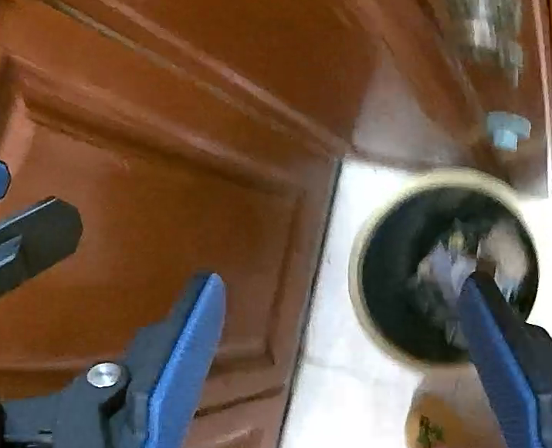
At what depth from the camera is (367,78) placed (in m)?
0.403

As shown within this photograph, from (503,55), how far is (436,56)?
57 mm

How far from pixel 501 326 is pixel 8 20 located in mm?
432

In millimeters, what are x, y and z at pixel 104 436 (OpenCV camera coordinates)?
(-29, 36, 71)

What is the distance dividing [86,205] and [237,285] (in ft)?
1.042

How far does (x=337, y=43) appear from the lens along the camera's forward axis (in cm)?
34.6

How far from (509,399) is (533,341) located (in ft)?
0.049

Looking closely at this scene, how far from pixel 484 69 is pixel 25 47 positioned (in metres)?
0.389

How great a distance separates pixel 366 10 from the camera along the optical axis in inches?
10.96

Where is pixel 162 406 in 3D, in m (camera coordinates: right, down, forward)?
(-0.020, 0.033, 0.079)

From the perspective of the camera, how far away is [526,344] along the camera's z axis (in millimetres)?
84

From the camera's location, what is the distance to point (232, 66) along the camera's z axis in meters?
0.474

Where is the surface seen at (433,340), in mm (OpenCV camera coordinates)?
(224, 174, 660)

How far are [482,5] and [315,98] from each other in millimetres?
303

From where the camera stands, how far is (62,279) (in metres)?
0.483

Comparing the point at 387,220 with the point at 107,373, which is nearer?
the point at 107,373

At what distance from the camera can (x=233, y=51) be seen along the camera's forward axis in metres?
0.425

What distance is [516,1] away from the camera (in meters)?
0.213

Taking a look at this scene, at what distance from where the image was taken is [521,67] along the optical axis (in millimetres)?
281
